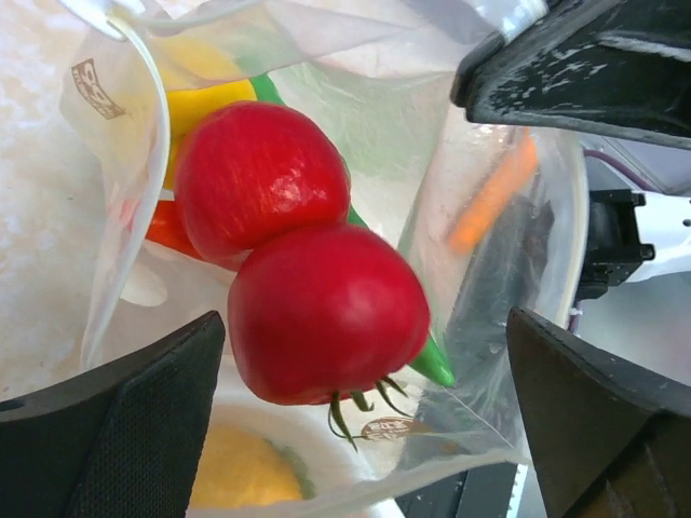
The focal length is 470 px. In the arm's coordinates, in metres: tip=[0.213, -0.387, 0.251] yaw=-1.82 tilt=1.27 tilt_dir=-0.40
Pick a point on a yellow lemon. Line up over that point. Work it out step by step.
Yellow lemon: at (244, 477)
Going straight down, the gripper lands at: (360, 323)
Error right in the image ≈ -0.004 m
Error up in the image ≈ -0.056 m
Image right, in the arm's axes = (cos(yaw), sin(yaw)) = (cos(-1.82), sin(-1.82)) = (-0.247, -0.969)
Image up, in the arm's axes = (-sin(yaw), cos(yaw)) = (0.969, -0.247)
Move = error right * image right + error up * image up = -0.004 * (-0.247, -0.969) + (-0.056) * (0.969, -0.247) = (-0.053, 0.018) m
Goal = tip + move = (0.213, -0.387) + (-0.053, 0.018) = (0.160, -0.369) m
Length of the move = sqrt((-0.053)^2 + 0.018^2) = 0.056 m
Lined up before the move (within 0.02 m)? 0.056 >= 0.02, so no
